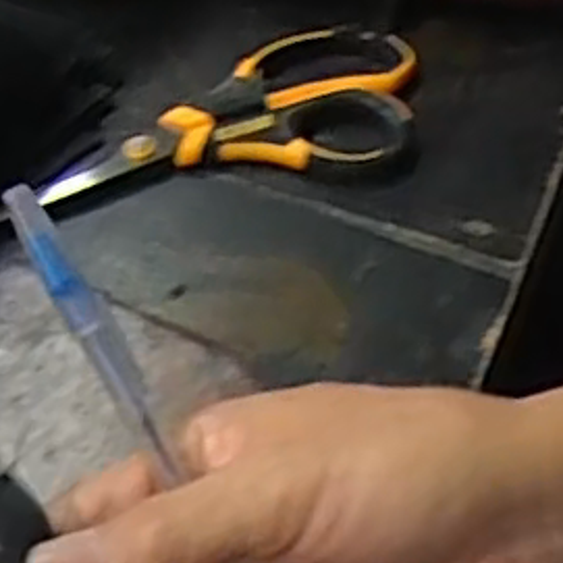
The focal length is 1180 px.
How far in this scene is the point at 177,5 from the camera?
1.733 feet

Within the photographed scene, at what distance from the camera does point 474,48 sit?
0.51m

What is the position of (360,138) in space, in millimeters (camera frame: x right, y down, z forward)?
(32, -58, 475)

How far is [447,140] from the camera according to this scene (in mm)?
489

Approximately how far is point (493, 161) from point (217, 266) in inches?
4.80

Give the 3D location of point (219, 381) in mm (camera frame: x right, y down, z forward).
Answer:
(-21, 33, 390)

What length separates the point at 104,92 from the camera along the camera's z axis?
49.9 cm

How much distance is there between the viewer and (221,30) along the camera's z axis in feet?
1.74

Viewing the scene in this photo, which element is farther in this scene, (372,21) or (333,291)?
(372,21)

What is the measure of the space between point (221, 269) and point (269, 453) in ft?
0.60

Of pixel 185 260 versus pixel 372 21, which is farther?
pixel 372 21

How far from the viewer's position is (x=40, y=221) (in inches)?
11.14

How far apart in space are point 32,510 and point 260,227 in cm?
20.2

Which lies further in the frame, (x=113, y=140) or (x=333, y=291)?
(x=113, y=140)

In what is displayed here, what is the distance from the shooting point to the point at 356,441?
10.74 inches

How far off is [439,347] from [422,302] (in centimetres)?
2.1

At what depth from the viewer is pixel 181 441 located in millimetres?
297

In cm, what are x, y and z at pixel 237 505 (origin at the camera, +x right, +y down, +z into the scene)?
(-1.0, 4.9, 26.4)

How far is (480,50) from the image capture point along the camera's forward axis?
51.1 cm

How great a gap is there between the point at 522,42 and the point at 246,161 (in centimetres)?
13.7

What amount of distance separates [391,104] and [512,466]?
9.39 inches
